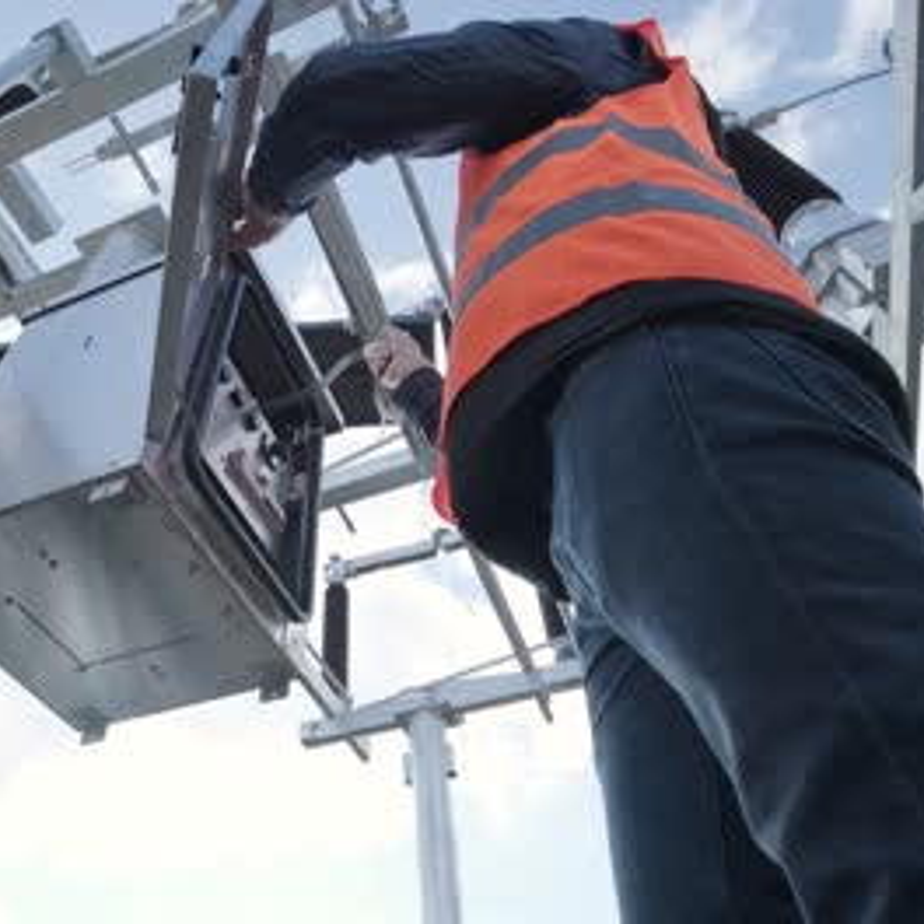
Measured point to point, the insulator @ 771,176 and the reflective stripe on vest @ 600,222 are 2.55 metres apart.
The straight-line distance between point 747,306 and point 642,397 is 0.18 metres.
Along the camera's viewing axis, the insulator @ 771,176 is 3.95 metres out.
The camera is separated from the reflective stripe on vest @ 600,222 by 1.65 metres.
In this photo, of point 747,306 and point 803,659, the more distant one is point 747,306.
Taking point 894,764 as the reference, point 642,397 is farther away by 0.23 metres.
